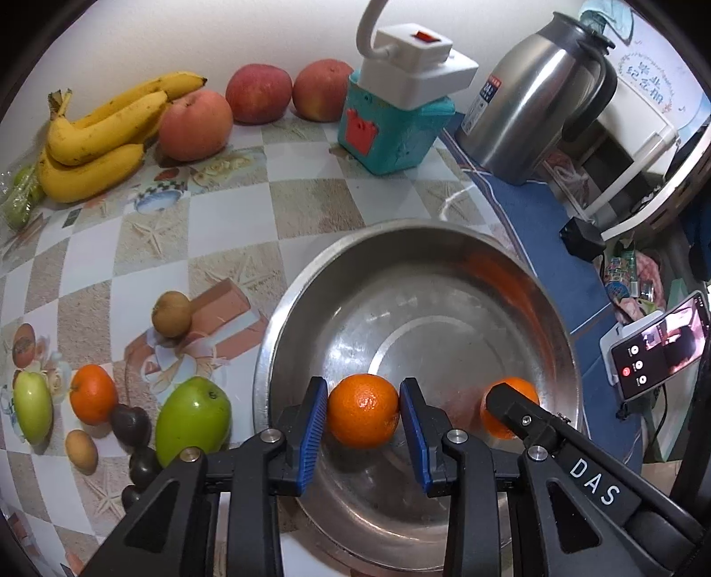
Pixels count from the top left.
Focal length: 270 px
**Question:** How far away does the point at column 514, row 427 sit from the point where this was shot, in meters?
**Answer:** 0.112 meters from the camera.

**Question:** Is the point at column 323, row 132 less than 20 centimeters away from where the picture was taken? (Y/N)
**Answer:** N

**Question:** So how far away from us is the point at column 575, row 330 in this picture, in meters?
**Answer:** The camera is 0.233 meters from the point at column 575, row 330.

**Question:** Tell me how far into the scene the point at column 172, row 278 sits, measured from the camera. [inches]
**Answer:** The camera is 6.0 inches from the point at column 172, row 278.

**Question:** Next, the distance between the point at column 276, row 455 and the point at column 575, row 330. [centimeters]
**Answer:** I get 31.0 centimeters.

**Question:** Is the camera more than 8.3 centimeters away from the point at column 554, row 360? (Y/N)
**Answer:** Y

